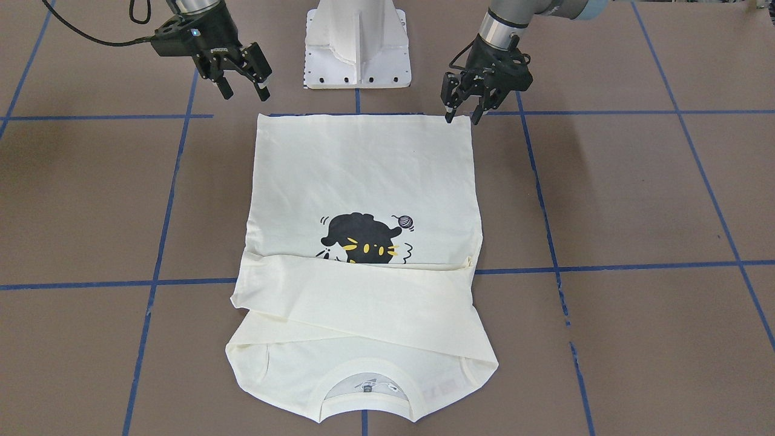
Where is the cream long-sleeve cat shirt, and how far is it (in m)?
(358, 294), 0.812 m
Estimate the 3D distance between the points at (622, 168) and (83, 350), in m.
1.170
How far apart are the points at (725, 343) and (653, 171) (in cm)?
39.0
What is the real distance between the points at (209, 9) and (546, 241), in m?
0.756
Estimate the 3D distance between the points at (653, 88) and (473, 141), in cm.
51.6
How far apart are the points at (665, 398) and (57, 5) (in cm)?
167.2
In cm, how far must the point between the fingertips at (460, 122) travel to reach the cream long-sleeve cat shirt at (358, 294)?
41.4
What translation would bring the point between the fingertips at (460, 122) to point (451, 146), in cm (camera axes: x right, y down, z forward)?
-0.4, 3.6, 9.3
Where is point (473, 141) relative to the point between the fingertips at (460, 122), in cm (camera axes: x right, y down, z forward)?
4.8, 2.2, 9.9
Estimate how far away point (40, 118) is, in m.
0.962
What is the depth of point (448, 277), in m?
0.812
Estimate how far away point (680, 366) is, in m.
0.784
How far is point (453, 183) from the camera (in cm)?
93.3
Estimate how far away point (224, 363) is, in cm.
75.5
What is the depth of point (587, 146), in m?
0.989
